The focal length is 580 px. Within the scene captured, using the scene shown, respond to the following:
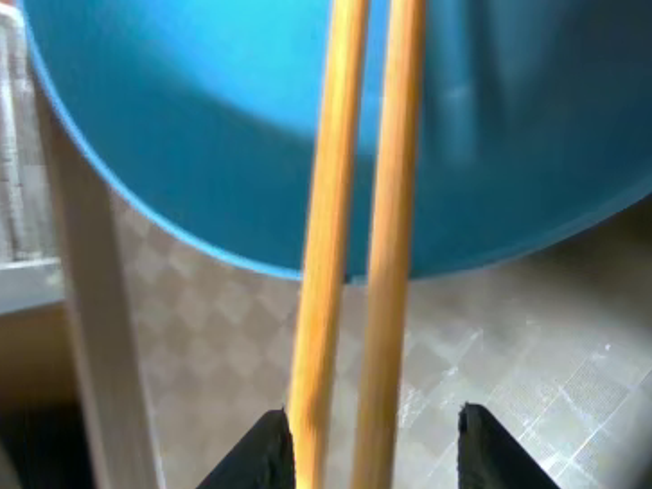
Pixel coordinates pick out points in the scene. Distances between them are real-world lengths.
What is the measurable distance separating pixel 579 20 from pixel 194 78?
0.104 meters

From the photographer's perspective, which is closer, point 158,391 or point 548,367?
point 548,367

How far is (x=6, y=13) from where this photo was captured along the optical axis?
0.693 feet

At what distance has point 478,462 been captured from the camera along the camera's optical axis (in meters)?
0.076

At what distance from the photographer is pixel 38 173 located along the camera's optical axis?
208mm

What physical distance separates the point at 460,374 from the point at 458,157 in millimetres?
59

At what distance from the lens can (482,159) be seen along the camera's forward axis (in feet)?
0.465

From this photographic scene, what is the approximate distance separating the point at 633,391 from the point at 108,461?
0.172 metres

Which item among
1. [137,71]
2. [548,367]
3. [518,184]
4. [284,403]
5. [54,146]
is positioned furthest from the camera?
[54,146]

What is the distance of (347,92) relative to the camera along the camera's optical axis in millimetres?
110

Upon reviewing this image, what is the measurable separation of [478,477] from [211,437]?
5.71 inches

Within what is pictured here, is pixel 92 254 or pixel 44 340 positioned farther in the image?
pixel 44 340

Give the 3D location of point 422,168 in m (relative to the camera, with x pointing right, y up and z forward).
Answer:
(0.025, 0.020, 0.149)

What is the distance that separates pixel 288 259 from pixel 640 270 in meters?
0.083

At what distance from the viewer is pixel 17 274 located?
19.8cm

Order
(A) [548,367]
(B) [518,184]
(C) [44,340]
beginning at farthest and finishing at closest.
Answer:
(C) [44,340] > (A) [548,367] > (B) [518,184]

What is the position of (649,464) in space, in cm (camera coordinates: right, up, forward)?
(7.8, -5.3, 13.4)

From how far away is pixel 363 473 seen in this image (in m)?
0.099

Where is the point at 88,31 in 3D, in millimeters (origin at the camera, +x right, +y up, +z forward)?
(-65, 58, 164)

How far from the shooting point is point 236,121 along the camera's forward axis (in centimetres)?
16.6

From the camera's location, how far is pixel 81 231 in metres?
0.212

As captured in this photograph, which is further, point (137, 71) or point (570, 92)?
point (137, 71)

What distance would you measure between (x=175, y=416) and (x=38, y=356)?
7.5 cm
